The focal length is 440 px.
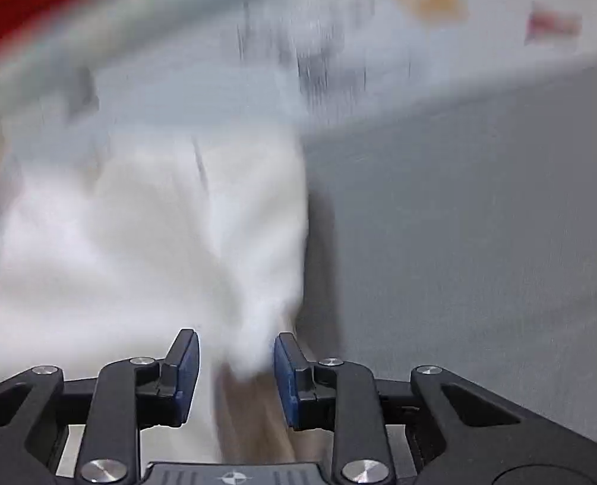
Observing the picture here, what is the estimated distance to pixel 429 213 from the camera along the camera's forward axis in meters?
0.269

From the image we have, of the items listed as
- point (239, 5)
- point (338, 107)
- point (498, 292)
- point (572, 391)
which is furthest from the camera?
point (239, 5)

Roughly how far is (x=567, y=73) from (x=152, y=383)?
383 mm

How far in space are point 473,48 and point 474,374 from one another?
0.287 metres

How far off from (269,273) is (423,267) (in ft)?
0.322

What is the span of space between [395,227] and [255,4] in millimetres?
392

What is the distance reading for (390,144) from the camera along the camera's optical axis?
0.310 meters

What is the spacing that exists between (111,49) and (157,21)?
0.255 feet

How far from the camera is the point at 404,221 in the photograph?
270 millimetres

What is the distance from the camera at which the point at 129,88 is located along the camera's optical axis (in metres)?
0.464

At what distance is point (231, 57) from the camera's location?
1.439ft

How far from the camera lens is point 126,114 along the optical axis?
431 mm

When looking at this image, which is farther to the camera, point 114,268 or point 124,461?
point 114,268

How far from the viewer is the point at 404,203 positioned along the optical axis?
0.278 m

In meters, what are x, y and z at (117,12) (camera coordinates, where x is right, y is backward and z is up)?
(-0.285, -0.617, 0.381)

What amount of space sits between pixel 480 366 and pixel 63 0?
3.059 feet

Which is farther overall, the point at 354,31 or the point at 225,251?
the point at 354,31

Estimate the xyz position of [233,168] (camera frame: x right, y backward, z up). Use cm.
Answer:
(-3.6, -24.4, 4.1)

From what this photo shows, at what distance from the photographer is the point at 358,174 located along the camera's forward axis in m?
0.300

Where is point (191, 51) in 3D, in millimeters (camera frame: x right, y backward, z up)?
(-119, -473, 223)

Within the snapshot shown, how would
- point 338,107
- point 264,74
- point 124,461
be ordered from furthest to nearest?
point 264,74
point 338,107
point 124,461

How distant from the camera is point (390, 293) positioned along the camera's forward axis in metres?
0.245

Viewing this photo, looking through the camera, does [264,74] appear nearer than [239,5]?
Yes
